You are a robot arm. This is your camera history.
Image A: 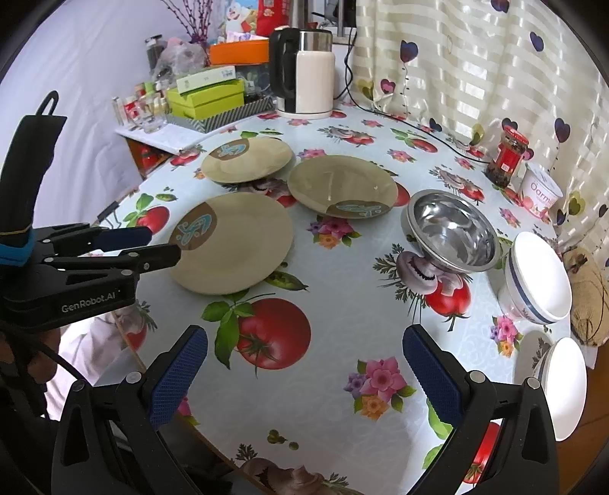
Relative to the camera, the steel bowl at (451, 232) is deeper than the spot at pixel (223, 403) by 4.1 inches.
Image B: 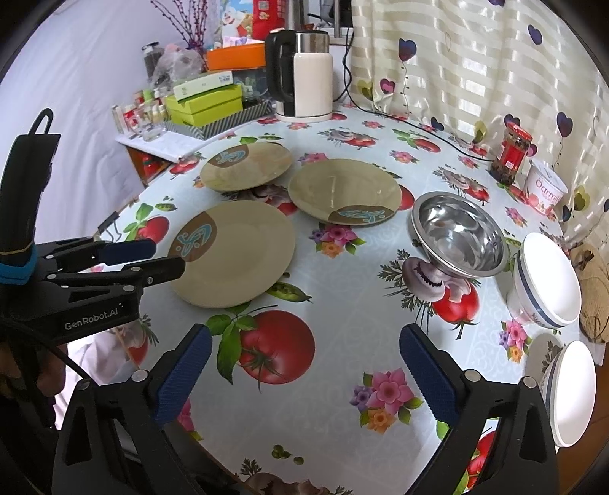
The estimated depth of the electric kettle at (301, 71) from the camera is 15.3 inches.
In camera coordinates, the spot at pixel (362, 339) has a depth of 7.5 inches.
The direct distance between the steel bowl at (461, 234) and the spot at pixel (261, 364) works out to 10.6 inches.
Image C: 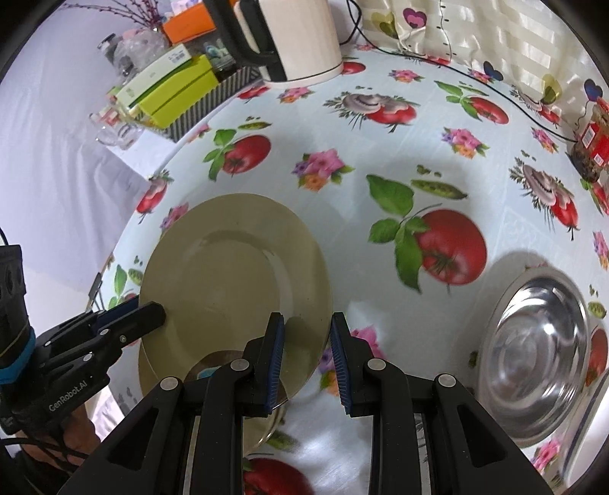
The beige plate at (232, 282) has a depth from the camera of 5.8 inches.
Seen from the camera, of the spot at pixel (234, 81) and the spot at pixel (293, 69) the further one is the spot at pixel (234, 81).
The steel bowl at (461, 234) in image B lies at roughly 9.7 inches from the camera.
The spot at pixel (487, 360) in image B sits 6.3 inches from the camera.
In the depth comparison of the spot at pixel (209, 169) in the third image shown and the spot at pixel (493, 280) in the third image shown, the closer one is the spot at pixel (493, 280) in the third image shown.
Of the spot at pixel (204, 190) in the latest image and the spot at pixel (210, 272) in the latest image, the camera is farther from the spot at pixel (204, 190) in the latest image.
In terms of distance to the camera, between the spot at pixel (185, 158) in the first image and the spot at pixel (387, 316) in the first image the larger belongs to the spot at pixel (185, 158) in the first image.
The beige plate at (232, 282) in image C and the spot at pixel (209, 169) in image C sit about 7.6 inches from each other.
